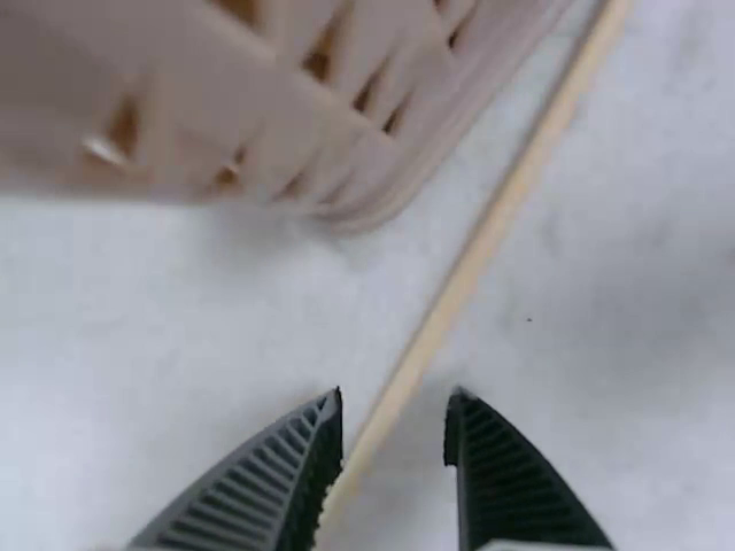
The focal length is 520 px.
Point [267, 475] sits 3.8 inches from the camera.
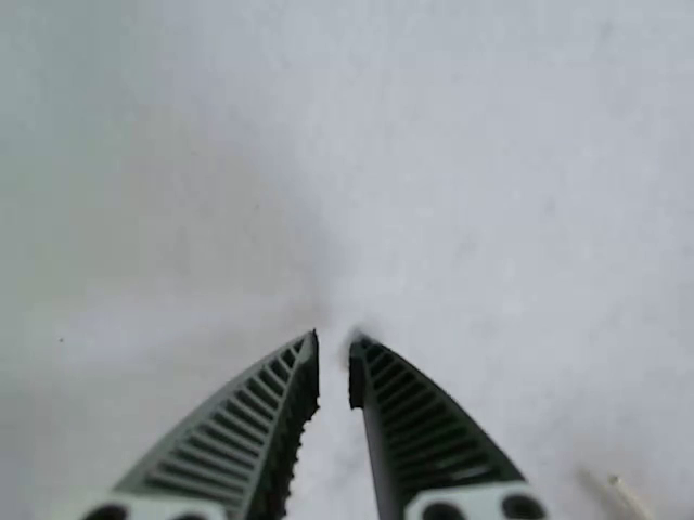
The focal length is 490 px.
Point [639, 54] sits 5.4 inches from the camera.
